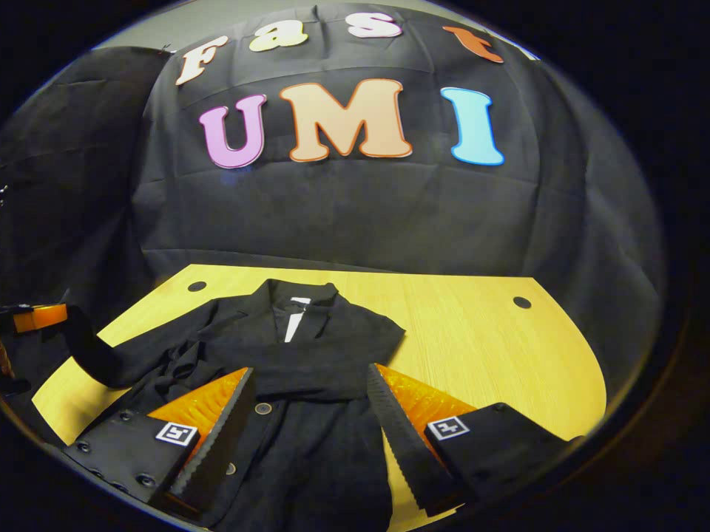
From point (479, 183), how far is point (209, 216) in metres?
0.940

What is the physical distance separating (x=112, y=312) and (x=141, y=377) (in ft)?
2.579

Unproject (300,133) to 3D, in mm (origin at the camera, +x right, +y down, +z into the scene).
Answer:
(-141, -474, 645)

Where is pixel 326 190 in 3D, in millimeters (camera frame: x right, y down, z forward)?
(-78, -266, 718)

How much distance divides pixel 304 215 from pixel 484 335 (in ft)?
2.092

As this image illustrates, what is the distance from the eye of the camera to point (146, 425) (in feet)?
0.146

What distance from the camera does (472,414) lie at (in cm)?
7.6

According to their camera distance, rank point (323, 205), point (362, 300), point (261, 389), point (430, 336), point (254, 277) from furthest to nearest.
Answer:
1. point (323, 205)
2. point (254, 277)
3. point (362, 300)
4. point (430, 336)
5. point (261, 389)

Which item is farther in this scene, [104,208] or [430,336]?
[104,208]

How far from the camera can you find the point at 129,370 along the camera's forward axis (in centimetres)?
23.6

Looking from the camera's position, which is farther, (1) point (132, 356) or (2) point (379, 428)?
(1) point (132, 356)

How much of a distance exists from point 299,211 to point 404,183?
0.343m

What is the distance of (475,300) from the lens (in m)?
0.537

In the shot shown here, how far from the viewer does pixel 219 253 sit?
85.8 cm

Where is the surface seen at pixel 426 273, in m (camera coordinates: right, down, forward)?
(0.230, 0.023, 0.760)

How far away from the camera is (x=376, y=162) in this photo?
2.161ft

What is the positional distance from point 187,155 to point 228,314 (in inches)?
30.06

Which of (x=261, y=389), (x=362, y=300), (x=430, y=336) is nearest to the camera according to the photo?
(x=261, y=389)

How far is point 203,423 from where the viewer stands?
6.6 cm

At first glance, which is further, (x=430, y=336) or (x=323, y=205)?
(x=323, y=205)

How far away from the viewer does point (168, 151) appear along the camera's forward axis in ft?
2.254

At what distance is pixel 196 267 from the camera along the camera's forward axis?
27.90 inches

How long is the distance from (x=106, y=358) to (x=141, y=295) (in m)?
0.861
